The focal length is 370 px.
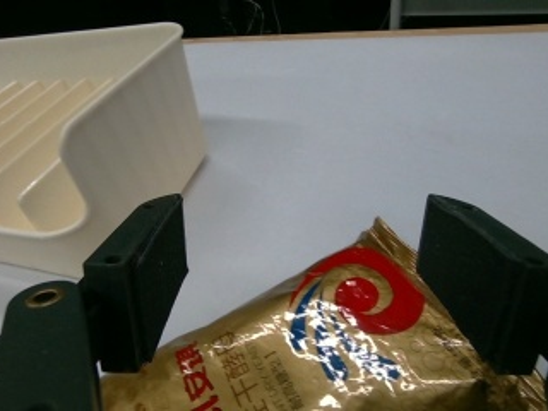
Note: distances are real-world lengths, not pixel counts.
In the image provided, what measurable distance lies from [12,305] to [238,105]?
289 millimetres

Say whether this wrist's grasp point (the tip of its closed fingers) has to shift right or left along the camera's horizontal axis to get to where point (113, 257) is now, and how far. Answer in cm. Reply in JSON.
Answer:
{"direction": "left", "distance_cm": 3.8}

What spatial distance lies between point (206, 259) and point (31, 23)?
1.39 metres

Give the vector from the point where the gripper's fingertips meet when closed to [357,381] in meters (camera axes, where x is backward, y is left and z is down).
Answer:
(-0.015, -0.021, 0.054)

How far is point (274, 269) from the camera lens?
196mm

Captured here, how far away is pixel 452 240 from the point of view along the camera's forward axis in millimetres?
87

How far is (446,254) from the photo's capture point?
0.09 m

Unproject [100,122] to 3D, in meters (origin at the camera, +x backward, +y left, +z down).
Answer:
(-0.167, 0.079, -0.038)

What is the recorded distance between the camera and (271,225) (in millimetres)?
219

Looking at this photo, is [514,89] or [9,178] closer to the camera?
[9,178]

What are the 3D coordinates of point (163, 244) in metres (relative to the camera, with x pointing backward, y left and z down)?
(-0.084, 0.025, 0.009)

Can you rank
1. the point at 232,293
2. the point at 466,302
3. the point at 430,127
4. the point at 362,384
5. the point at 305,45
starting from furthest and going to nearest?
the point at 305,45 → the point at 430,127 → the point at 232,293 → the point at 362,384 → the point at 466,302

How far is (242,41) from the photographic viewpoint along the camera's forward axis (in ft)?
1.47

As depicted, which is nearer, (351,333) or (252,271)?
(351,333)

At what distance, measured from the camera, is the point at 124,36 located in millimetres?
247

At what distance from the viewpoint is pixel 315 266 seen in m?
0.17

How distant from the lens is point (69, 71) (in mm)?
279

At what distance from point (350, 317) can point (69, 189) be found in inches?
6.19

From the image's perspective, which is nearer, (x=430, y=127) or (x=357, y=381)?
(x=357, y=381)

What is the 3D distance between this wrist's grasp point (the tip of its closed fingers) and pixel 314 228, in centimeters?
10.0

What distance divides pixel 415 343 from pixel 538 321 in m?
0.07

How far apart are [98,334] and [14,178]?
17.6cm

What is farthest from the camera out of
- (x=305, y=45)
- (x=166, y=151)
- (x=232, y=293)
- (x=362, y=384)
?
(x=305, y=45)

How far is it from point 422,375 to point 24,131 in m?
0.25

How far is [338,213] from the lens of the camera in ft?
0.71

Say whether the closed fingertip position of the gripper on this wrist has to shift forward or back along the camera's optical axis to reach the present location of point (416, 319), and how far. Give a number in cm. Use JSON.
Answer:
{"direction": "forward", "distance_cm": 2.8}

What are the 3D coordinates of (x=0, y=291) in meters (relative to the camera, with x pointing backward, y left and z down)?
(-0.217, 0.162, 0.051)
